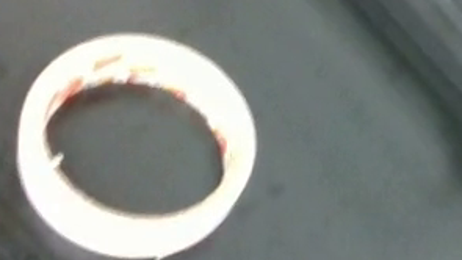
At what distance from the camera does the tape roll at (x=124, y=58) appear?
41.7 cm.
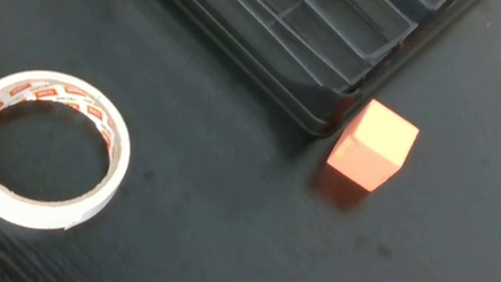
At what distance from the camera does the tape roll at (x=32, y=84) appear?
41.4 cm.
